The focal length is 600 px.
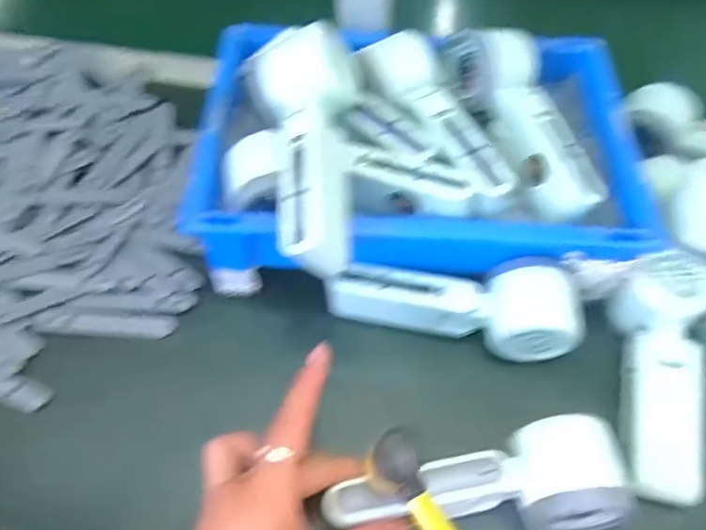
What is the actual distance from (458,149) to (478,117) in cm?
7.6

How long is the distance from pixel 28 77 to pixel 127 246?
0.230 m

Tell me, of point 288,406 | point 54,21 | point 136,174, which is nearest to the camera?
point 288,406

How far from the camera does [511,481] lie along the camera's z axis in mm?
346

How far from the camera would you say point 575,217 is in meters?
0.409

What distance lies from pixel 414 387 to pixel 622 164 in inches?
8.60

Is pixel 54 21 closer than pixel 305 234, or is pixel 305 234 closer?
pixel 305 234

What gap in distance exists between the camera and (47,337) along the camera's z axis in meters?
0.418

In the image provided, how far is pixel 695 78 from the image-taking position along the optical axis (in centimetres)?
195.4

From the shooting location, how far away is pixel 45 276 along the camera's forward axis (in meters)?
0.441

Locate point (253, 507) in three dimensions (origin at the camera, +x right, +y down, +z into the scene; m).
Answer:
(-0.050, 0.122, 0.299)

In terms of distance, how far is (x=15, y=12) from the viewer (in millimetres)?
632

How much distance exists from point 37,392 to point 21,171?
19.5 centimetres

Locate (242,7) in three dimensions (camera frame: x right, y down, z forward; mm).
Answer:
(-124, -290, 670)

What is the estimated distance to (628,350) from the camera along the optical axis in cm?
39.8

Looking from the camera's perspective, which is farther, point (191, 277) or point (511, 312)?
point (191, 277)

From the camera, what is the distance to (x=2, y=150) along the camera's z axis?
0.498 meters

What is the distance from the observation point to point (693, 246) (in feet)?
1.337

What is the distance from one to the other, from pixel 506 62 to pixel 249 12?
1.186 feet

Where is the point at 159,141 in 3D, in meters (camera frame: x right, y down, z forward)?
(-0.168, -0.107, 0.518)

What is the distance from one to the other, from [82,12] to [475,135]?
0.486 meters

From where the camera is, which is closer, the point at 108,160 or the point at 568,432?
the point at 568,432

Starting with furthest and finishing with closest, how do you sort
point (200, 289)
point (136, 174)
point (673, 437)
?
point (136, 174)
point (200, 289)
point (673, 437)
